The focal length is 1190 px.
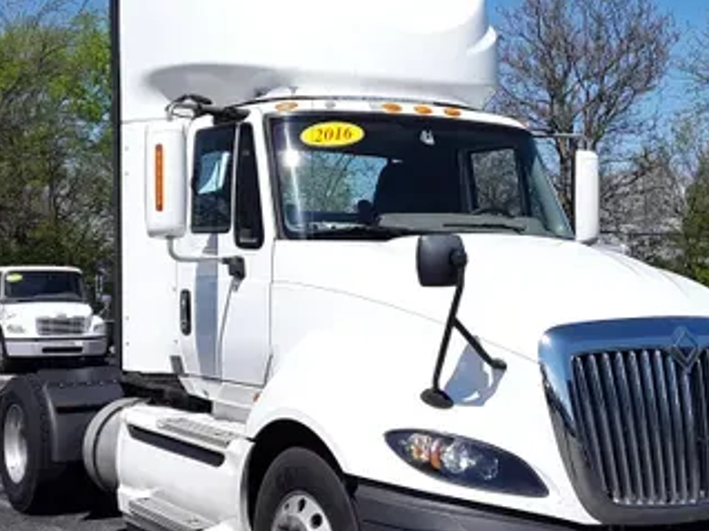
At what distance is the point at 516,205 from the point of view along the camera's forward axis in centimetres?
613

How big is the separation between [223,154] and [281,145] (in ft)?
1.32

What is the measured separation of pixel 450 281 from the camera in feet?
14.7

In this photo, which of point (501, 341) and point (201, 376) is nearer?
point (501, 341)

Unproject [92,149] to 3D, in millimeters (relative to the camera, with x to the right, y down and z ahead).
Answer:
(-9123, -4007, 41397)

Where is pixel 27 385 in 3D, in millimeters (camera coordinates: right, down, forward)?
(-2357, 865, 8485)

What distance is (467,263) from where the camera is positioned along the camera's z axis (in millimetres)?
4770

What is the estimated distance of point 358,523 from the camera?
15.0 feet

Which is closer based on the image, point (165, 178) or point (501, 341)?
point (501, 341)

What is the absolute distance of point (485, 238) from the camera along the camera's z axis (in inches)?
219

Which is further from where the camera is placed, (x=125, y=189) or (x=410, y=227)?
(x=125, y=189)

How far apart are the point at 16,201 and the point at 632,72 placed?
68.9 feet

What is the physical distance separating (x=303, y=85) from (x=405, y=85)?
590 millimetres

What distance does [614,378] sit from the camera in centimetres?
444

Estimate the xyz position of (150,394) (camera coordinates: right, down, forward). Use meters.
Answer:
(-1.26, 0.80, 7.29)

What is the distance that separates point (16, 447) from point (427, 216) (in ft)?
14.0

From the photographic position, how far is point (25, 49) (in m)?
40.4

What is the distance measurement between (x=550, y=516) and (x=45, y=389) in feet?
16.0

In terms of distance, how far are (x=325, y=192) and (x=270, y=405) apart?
1.15 meters

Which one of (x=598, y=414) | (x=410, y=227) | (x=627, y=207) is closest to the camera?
(x=598, y=414)

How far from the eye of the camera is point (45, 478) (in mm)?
8116

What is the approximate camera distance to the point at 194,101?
6.33 metres

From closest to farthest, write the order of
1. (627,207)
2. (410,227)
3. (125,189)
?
(410,227)
(125,189)
(627,207)
